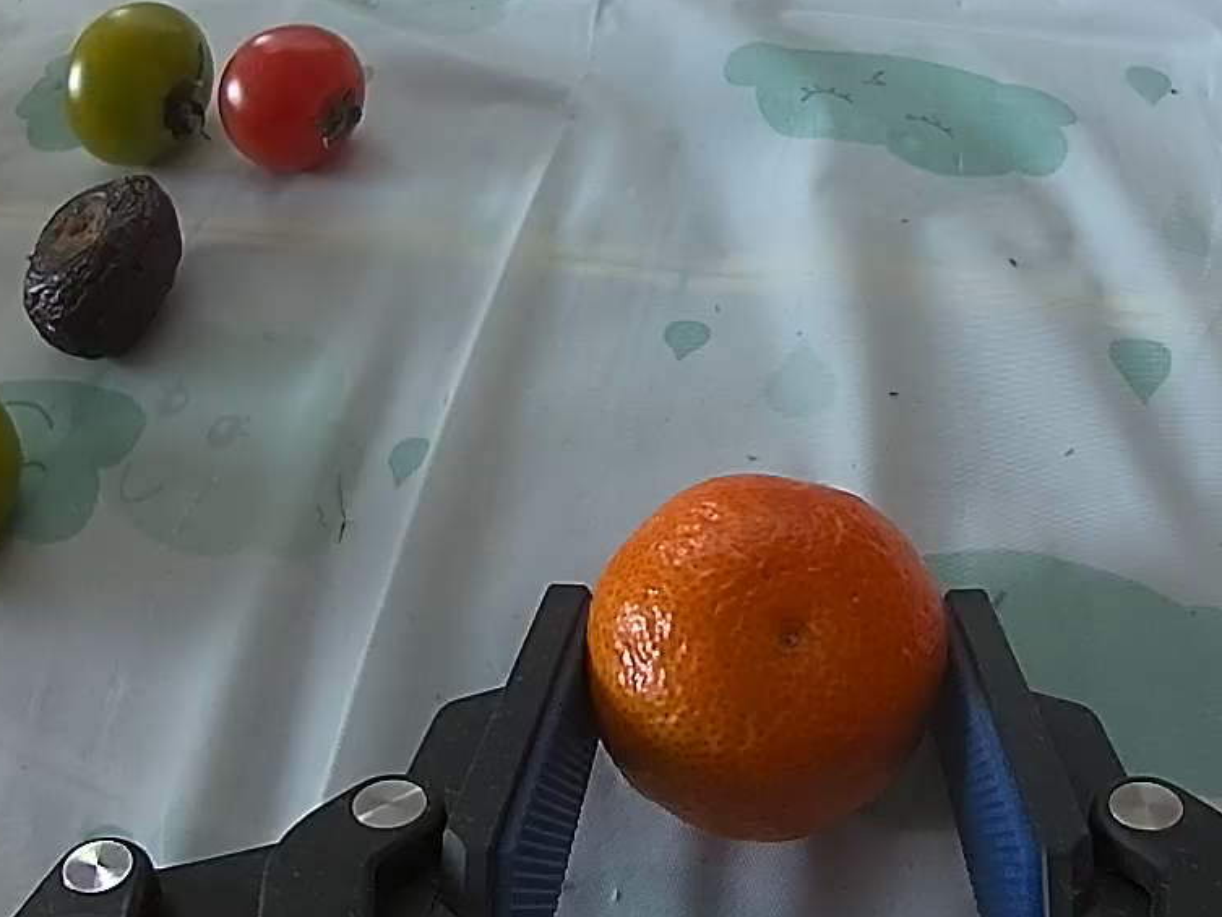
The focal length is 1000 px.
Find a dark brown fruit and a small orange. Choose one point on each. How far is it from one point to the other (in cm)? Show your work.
Dark brown fruit: pixel (103, 271), depth ≈ 14.6 cm
Small orange: pixel (770, 622), depth ≈ 9.6 cm
Gap across the image ≈ 12.2 cm
Depth gap = 14.6 - 9.6 = 5.0 cm
Total distance = √(gap across the image² + depth gap²) = √(12.2² + 5.0²) = 13.2 cm
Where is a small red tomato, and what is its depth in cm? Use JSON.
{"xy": [291, 88], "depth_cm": 17.5}
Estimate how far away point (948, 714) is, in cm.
10.1
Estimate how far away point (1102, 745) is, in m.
0.086
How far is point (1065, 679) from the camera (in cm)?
12.4
